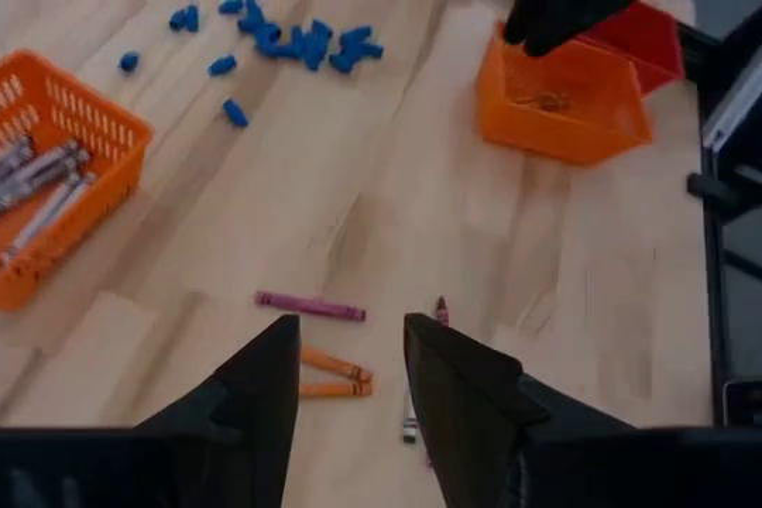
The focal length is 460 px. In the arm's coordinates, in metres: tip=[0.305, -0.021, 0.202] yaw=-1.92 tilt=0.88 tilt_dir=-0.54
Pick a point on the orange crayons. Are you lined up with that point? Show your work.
Orange crayons: pixel (336, 366)
Going straight down, the gripper lands at: (259, 447)
Gap right in the image ≈ 0.048 m
Gap up in the image ≈ 0.053 m
Image right, in the arm's axes = (cos(yaw), sin(yaw)) = (cos(-1.92), sin(-1.92)) = (-0.342, -0.940)
Image up, in the arm's axes = (-sin(yaw), cos(yaw)) = (0.940, -0.342)
Move = gap right * image right + gap up * image up = 0.048 * (-0.342, -0.940) + 0.053 * (0.940, -0.342) = (0.033, -0.063) m
Goal = tip + move = (0.305, -0.021) + (0.033, -0.063) = (0.338, -0.084) m
Length of the move = sqrt(0.033^2 + (-0.063)^2) = 0.071 m
Lined up (within 0.02 m)? 0.071 >= 0.02, so no
